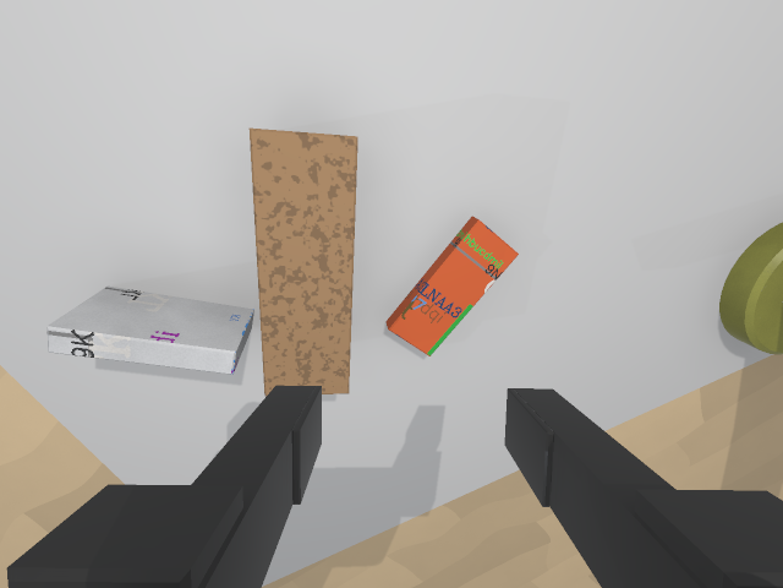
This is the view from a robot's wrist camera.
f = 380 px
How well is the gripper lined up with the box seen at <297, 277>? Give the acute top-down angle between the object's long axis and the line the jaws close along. around 87°
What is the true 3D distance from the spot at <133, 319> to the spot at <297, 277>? around 3 in
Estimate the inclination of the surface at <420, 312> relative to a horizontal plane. around 0°
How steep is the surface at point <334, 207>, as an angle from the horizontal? around 0°
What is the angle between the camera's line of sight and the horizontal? around 67°
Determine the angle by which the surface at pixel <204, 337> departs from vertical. around 0°
